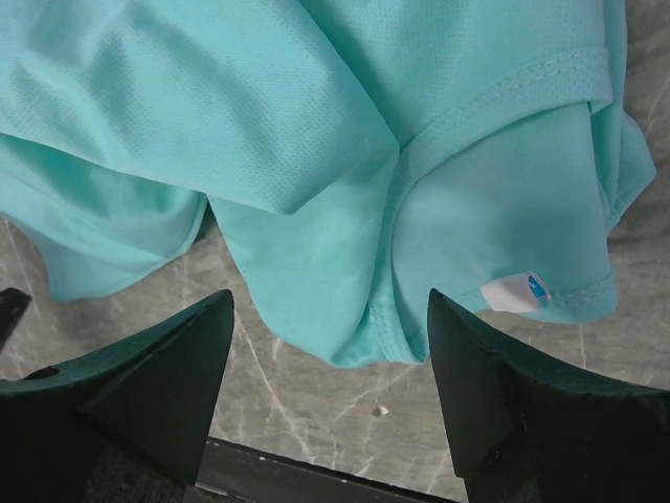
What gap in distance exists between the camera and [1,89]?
15.2 cm

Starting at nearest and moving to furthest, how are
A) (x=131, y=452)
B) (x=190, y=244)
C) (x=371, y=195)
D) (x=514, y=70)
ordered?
(x=131, y=452) → (x=514, y=70) → (x=371, y=195) → (x=190, y=244)

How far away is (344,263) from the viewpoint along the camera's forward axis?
0.199 m

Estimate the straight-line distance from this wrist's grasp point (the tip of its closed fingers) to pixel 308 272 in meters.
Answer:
0.064

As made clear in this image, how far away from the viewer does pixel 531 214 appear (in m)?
0.147

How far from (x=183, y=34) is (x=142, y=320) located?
25.9cm

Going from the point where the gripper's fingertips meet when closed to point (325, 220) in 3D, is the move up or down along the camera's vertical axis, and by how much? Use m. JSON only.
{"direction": "up", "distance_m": 0.032}

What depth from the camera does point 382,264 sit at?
208 mm

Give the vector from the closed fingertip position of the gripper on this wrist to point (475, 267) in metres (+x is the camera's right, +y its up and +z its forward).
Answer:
(0.063, 0.011, 0.029)

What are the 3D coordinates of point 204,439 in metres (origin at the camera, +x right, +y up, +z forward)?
(-0.041, -0.056, 0.120)

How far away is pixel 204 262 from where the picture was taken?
0.903 ft

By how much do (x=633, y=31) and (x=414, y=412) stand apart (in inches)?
8.51

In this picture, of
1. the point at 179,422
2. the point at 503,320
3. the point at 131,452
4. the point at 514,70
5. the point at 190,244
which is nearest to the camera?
the point at 131,452

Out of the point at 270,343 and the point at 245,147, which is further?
the point at 270,343

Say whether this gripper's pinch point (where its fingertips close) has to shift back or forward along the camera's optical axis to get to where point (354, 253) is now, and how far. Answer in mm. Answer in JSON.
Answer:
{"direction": "forward", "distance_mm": 45}

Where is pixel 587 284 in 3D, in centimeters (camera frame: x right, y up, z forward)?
(8.3, -1.2, 13.8)

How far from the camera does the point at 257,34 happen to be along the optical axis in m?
0.137

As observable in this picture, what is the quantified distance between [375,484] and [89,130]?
11.42 inches

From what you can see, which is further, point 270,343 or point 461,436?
point 270,343

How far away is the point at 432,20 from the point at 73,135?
0.143 metres

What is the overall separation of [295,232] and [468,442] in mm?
127

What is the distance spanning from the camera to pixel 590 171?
13.2cm

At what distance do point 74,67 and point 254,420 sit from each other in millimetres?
276

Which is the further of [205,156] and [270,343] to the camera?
[270,343]

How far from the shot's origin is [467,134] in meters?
0.147

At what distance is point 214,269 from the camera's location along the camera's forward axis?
274 mm

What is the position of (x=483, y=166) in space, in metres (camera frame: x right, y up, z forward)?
(0.053, 0.032, 0.156)
